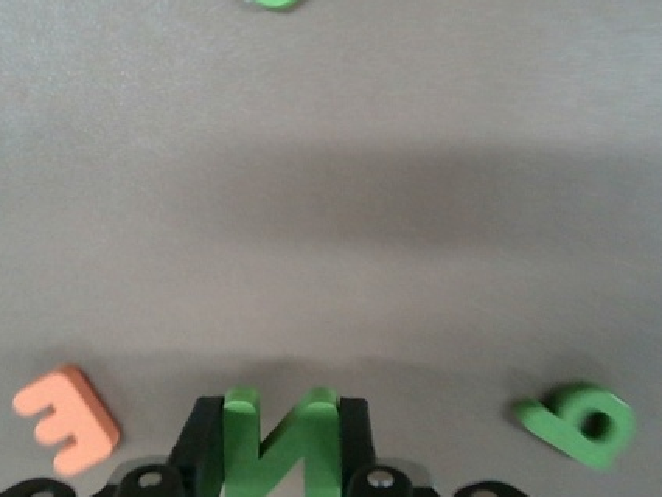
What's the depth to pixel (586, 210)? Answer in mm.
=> 187
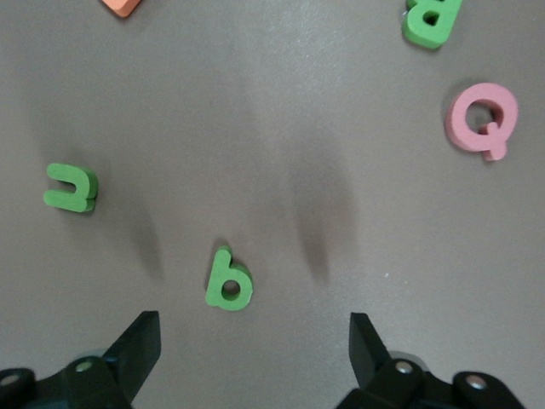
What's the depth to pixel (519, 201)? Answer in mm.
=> 176
